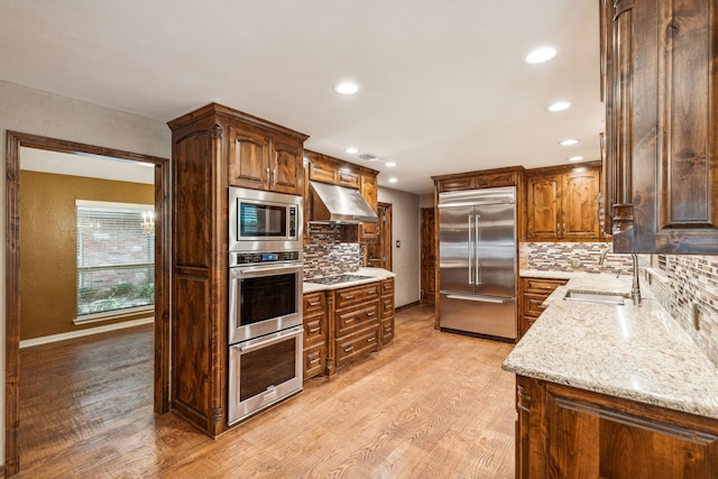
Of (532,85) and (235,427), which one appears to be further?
(235,427)

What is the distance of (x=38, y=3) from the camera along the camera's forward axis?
56.2 inches

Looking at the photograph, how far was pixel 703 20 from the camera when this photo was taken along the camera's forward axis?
89 cm

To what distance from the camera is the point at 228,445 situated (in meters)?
2.36

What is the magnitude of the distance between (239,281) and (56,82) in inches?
66.4

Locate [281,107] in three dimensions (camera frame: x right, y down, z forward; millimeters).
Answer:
(-582, -987, 2543)

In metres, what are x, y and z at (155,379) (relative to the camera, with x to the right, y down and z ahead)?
(-1.70, 1.17, 2.84)

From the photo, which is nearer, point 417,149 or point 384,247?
point 417,149

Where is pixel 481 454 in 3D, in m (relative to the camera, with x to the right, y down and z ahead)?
(0.81, 1.42, 2.25)

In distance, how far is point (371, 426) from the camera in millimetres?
2596

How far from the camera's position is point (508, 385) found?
332cm

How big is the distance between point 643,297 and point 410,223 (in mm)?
4407

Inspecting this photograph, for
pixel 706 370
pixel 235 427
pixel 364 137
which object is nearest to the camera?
pixel 706 370

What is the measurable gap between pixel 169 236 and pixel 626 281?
15.3 feet

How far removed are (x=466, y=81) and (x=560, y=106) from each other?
0.91 metres

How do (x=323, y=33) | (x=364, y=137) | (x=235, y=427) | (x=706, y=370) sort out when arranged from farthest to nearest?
(x=364, y=137)
(x=235, y=427)
(x=323, y=33)
(x=706, y=370)

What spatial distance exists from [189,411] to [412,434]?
173 centimetres

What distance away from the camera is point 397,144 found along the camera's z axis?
139 inches

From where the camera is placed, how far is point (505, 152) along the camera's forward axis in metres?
3.85

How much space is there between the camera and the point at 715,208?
0.87 meters

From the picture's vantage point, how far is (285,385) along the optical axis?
2.97 metres

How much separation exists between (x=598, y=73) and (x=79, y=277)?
655cm
